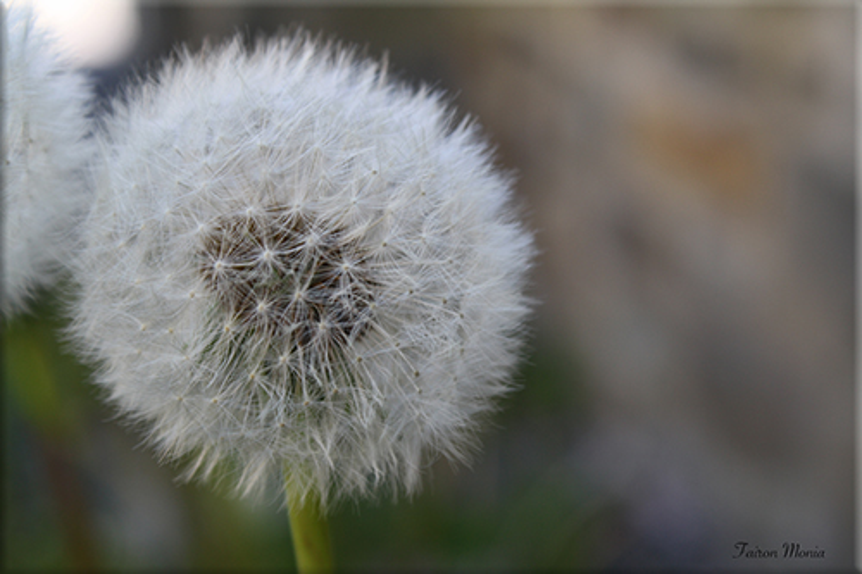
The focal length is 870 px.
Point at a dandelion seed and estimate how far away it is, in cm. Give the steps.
Position in the image: (302, 269)
Edge pixels: (147, 83), (461, 459)
Span in the image = sqrt((461 - 147)**2 + (459 - 83)**2) = 490 px
Actual span ~ 4.9 cm
Distance from the camera = focal length * actual span / span in the image = 870 * 4.9 / 490 = 8.7 cm
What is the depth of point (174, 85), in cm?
9.4
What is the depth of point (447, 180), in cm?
9.0
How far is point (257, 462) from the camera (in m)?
0.086
